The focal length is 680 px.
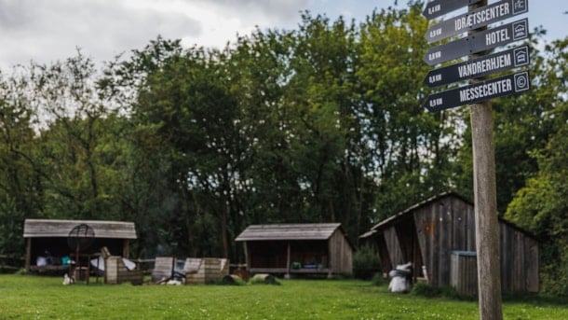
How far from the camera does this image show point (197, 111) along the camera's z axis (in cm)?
4150

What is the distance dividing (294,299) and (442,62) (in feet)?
35.3

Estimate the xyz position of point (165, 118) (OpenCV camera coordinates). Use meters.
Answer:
(-7.15, -2.52, 41.12)

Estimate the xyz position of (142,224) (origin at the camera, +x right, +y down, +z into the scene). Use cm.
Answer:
(-835, 378, 4016)

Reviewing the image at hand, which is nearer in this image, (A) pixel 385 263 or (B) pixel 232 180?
(A) pixel 385 263

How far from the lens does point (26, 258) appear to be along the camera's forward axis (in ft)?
106

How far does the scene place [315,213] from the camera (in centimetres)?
4519

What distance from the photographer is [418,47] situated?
42.4m

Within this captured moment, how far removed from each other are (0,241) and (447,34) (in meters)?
32.8

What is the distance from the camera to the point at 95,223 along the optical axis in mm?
32031

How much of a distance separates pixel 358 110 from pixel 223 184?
10.2 m

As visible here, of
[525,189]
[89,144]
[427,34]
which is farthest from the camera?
[89,144]

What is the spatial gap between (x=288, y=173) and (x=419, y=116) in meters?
9.43

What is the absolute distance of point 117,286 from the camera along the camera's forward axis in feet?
75.8

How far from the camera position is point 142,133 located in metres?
38.9

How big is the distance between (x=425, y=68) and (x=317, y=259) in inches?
532

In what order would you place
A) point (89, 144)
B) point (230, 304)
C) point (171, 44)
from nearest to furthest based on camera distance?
1. point (230, 304)
2. point (89, 144)
3. point (171, 44)

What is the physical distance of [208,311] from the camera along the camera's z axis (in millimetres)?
14148

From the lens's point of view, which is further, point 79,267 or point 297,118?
point 297,118

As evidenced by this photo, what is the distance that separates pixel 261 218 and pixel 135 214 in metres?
8.43

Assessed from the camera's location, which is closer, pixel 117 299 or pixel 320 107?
pixel 117 299

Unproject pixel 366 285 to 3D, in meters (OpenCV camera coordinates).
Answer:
(3.23, 4.92, 26.72)

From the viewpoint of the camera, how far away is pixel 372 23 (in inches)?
1863
